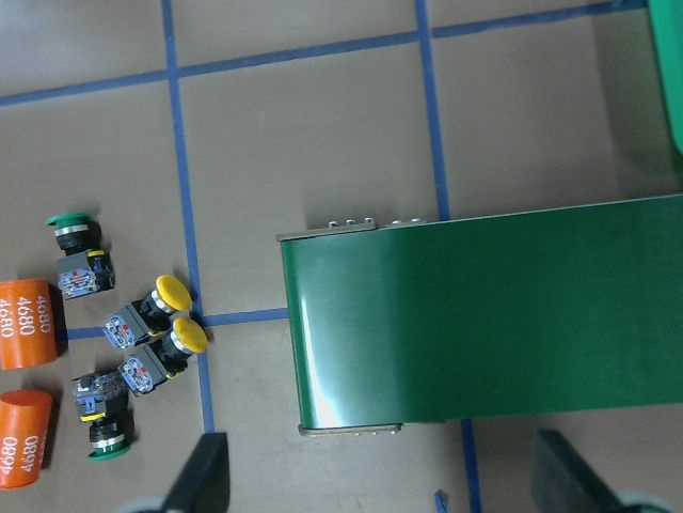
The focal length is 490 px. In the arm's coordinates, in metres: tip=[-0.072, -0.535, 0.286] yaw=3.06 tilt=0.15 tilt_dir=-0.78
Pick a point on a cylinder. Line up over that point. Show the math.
Cylinder: at (27, 323)
Where the gripper would land: (394, 331)
Offset right in the image ≈ -0.336 m
Offset up in the image ≈ -0.001 m
Image right, in the arm's axes = (cos(yaw), sin(yaw)) = (cos(3.06), sin(3.06)) = (-0.997, 0.082)
Image up, in the arm's axes = (-sin(yaw), cos(yaw)) = (-0.082, -0.997)
Move = offset right · image right + offset up · image up = -0.336 · (-0.997, 0.082) + (-0.001) · (-0.082, -0.997) = (0.335, -0.027) m
Goal = tip + move = (-0.072, -0.535) + (0.335, -0.027) = (0.263, -0.562) m
Distance to move = √(0.335² + (-0.027)²) = 0.336 m
Lined up before moving (within 0.02 m)? 0.336 ≥ 0.02, so no
